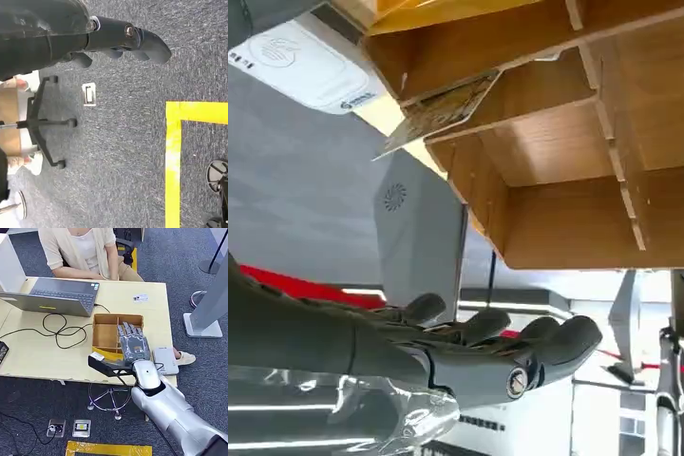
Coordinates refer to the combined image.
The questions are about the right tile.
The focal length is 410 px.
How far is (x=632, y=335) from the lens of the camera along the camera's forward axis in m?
3.402

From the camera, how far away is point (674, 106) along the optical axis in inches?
8.42

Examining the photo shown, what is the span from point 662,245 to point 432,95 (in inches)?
6.12

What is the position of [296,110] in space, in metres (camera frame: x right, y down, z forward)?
(-0.725, -0.534, 1.904)

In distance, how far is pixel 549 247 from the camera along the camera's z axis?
274 mm

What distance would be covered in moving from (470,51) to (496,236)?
0.431 feet

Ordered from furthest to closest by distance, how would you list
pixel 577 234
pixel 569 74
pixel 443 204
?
pixel 443 204
pixel 577 234
pixel 569 74

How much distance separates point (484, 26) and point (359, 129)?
189.7cm

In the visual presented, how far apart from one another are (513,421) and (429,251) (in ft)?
15.411

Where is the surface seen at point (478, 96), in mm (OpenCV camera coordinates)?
(9, -53, 166)

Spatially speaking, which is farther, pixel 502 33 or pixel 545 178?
pixel 545 178

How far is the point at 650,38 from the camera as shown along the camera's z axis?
7.50 inches

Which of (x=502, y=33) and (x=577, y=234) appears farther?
(x=577, y=234)

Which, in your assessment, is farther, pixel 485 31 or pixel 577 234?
pixel 577 234

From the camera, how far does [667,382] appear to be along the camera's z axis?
1.776 m

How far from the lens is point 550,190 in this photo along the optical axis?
0.288m

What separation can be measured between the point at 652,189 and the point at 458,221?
4.036ft

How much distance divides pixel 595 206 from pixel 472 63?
0.129 meters

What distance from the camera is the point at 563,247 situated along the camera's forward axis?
26.9 centimetres

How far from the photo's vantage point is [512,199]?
11.91 inches

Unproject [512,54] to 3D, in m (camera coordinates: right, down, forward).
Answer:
(0.024, -0.075, 0.176)

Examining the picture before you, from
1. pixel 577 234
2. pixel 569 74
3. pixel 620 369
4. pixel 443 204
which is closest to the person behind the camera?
pixel 569 74

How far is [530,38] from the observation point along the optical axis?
173 mm
